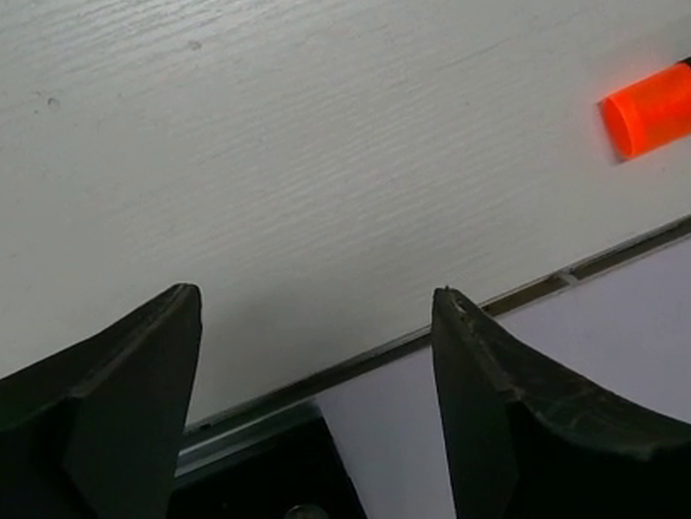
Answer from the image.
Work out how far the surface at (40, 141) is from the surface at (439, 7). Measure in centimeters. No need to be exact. Roughly 15 cm.
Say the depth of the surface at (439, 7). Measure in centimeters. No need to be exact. It's about 24 cm away.
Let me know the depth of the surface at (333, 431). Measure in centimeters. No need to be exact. It's 27 cm away.
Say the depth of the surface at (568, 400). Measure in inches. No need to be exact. Maybe 3 in.
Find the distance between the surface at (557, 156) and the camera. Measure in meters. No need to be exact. About 0.26 m.
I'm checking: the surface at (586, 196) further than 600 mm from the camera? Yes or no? No
